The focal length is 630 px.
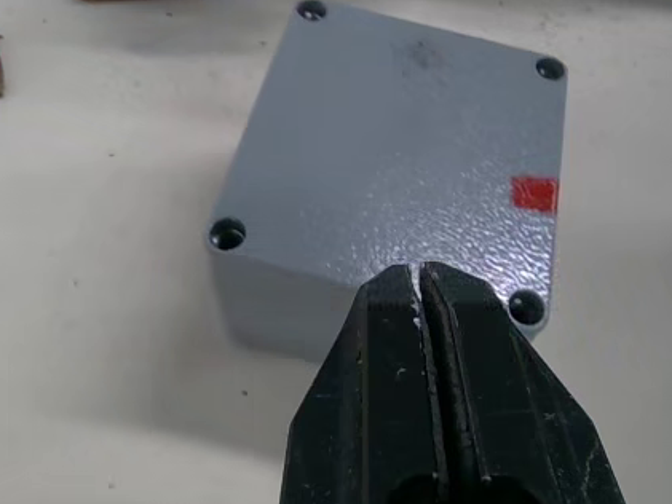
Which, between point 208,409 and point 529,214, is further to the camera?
point 208,409

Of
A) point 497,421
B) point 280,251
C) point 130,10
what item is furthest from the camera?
point 130,10

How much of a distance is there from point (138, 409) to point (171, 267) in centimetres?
4.0

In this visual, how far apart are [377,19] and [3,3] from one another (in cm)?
14.3

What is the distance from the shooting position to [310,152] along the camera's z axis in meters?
0.135

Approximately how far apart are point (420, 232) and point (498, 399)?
66 millimetres

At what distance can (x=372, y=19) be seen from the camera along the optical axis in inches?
6.11

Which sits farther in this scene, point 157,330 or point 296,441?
point 157,330

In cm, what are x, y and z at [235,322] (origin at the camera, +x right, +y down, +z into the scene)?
(-2.5, 1.8, 16.0)

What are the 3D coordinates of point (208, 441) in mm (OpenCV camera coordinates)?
(-31, 47, 158)

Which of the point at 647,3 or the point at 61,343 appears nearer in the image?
the point at 61,343

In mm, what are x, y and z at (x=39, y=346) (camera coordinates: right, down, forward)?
(-76, 24, 164)

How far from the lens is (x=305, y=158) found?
13.4 cm

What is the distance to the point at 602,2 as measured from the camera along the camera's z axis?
0.246m

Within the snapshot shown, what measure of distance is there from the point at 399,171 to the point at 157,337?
0.263ft

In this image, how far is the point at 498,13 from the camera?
0.237 meters

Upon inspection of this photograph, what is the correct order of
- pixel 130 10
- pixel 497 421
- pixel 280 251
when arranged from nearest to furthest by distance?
1. pixel 497 421
2. pixel 280 251
3. pixel 130 10

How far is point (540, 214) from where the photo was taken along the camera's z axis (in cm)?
13.2

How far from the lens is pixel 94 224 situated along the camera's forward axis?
0.597ft

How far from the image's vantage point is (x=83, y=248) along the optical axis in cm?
17.8

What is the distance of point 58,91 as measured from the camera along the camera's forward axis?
20.2cm

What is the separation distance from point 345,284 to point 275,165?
1.20 inches

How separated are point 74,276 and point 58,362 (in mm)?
24
